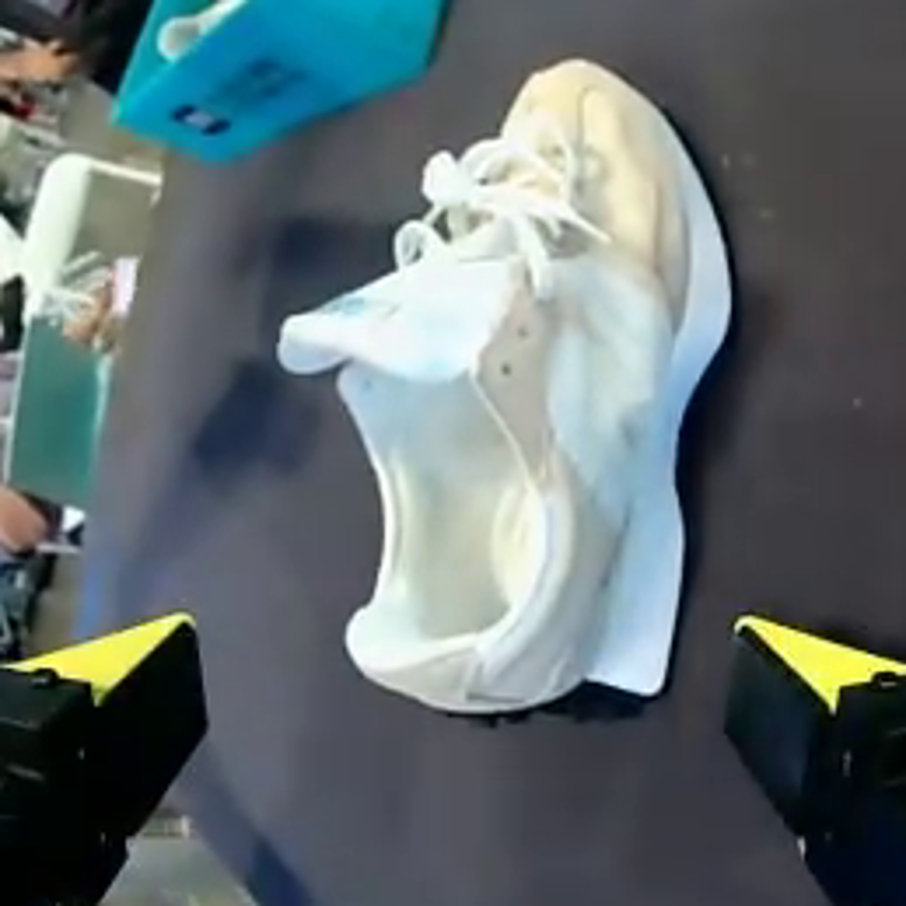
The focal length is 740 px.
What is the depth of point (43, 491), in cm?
124.7
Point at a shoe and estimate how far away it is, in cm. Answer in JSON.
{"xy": [526, 383], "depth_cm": 23.3}
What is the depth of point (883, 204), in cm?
25.2
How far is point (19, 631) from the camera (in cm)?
377.1
